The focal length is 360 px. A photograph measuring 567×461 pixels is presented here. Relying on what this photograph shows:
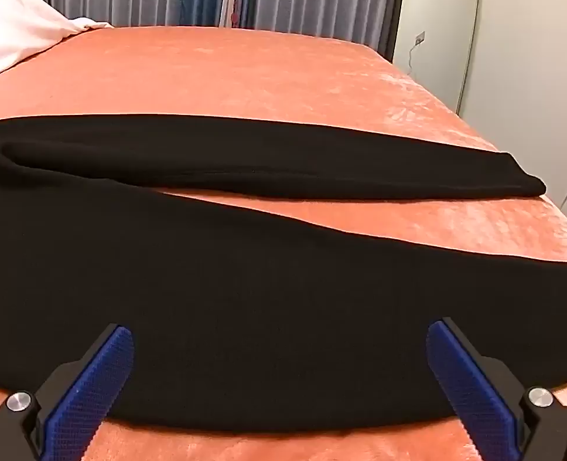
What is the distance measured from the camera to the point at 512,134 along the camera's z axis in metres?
1.487

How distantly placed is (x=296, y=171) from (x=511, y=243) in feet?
0.826

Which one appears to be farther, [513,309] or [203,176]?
[203,176]

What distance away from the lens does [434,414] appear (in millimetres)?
182

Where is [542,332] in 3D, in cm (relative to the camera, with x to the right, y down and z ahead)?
(21.3, 8.6, 23.3)

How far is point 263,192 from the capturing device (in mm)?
355

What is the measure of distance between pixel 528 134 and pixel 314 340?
66.67 inches

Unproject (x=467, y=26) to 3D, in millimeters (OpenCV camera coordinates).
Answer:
(1157, -1261, 1787)

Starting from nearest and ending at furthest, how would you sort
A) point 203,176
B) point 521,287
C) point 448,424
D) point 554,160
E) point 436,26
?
point 448,424, point 521,287, point 203,176, point 554,160, point 436,26

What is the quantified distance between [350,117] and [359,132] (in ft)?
0.351

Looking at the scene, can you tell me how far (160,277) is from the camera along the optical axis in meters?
0.245

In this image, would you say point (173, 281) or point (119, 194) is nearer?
point (173, 281)

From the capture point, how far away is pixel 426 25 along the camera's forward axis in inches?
91.72

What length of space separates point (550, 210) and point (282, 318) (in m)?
0.433

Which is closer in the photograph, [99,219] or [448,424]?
[448,424]

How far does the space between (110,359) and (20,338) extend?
0.485ft

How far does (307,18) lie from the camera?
1.756 metres

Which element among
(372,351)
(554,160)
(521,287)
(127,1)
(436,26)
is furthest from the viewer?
(436,26)

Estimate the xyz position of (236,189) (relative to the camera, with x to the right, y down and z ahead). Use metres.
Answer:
(-0.046, -0.040, 0.351)

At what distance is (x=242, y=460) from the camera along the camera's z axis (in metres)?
0.157

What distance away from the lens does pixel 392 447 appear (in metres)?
0.168

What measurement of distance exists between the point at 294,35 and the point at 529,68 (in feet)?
3.680

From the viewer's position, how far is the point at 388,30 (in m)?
1.783
